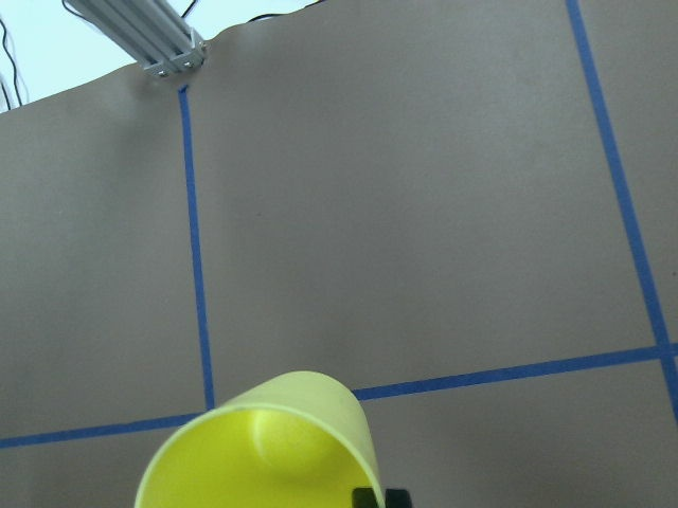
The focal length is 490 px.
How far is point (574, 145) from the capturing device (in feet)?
1.400

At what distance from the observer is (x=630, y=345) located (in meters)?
0.387

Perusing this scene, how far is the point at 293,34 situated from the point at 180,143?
171 mm

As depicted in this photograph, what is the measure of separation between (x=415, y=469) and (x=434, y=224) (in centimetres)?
21.3

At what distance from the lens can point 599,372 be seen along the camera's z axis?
390mm

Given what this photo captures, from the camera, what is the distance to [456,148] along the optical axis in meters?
0.455

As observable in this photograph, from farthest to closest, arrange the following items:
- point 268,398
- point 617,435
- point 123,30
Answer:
point 123,30 > point 617,435 > point 268,398

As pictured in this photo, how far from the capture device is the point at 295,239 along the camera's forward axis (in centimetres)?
48.2

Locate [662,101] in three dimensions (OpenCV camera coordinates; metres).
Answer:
(0.275, -0.129, 0.414)

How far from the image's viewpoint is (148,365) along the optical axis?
499 mm

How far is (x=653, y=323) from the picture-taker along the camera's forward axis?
386mm

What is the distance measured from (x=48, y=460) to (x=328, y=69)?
1.654 feet

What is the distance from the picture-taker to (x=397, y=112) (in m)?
0.477

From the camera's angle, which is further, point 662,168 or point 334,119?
point 334,119

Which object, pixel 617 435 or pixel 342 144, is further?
pixel 342 144

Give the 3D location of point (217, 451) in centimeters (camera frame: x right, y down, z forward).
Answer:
(-5.1, 8.4, 20.7)

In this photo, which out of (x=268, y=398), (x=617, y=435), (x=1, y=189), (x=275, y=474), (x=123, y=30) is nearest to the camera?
(x=268, y=398)

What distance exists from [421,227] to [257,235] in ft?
0.535

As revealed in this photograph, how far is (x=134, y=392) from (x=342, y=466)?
350 millimetres

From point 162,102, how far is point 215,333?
0.895 feet

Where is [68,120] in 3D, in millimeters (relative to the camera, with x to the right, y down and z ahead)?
(-327, -160, 589)

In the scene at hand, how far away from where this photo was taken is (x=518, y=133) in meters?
0.442

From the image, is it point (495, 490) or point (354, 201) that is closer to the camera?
point (495, 490)
